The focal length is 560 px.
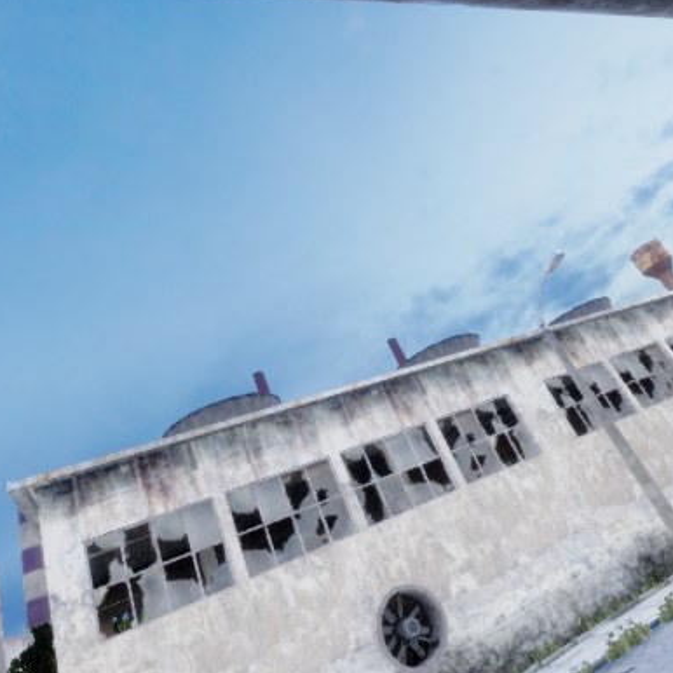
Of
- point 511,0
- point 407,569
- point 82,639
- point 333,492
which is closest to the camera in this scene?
point 511,0

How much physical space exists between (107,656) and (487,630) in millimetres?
11025

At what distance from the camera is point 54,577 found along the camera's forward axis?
16.2 metres

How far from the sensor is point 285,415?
66.3 ft

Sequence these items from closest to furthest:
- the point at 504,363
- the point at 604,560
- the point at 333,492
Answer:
the point at 604,560 → the point at 504,363 → the point at 333,492

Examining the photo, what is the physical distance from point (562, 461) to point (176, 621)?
1471 cm

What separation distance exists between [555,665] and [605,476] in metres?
7.84

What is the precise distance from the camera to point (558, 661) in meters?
17.4

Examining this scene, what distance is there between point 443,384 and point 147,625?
504 inches

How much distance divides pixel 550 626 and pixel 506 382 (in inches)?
338

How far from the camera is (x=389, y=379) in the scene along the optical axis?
2171 cm

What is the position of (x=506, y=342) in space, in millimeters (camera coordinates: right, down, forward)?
(7321, 132, 24050)

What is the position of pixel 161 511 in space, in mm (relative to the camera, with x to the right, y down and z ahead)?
(-5251, 5134, 17661)

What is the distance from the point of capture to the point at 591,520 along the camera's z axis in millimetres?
21397

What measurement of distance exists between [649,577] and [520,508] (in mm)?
4666

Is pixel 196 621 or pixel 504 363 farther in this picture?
pixel 504 363

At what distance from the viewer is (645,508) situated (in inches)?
877

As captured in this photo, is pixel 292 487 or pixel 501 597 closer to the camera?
pixel 501 597

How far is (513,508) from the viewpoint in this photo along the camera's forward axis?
20.8 m

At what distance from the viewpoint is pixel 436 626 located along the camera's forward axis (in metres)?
18.0

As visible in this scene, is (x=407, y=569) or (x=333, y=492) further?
(x=333, y=492)

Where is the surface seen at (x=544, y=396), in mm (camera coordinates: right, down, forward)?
(8734, 2370, 23686)

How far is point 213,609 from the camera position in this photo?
16.8 metres
